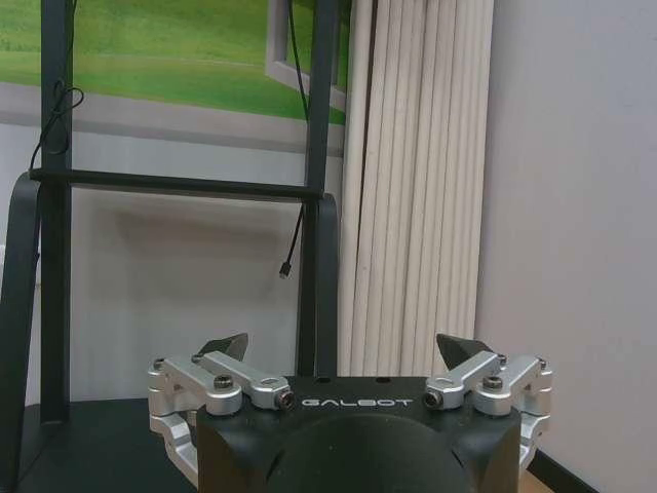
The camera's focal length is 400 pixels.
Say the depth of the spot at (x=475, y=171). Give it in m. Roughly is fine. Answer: about 1.01 m
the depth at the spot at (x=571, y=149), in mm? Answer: about 822 mm
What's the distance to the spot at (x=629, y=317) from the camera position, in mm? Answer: about 706 mm
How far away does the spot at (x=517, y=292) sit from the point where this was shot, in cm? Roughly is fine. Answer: about 95 cm
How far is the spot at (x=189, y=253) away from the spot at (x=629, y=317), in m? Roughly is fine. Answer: about 0.91 m
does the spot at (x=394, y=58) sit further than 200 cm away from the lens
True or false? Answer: false
